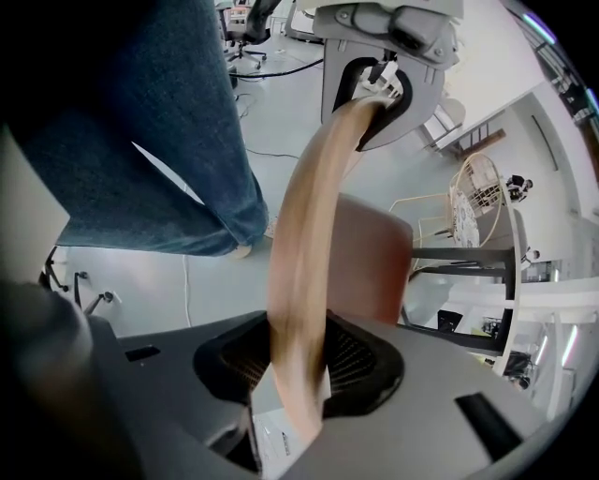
In the comparison between the point at (306, 275) and the point at (389, 195), the closer to the camera is the point at (306, 275).
The distance between the lens and the point at (396, 163) is 110.9 centimeters.
From the lens, the point at (418, 302) is about 91.6 centimeters away.
In this image, the depth of the point at (425, 262) is roughly 98.1 centimeters.
Of the point at (201, 262) and the point at (257, 122), the shallower in depth is the point at (201, 262).
The distance separating the point at (257, 122) and the point at (201, 262) is roughly 98.5 centimeters.
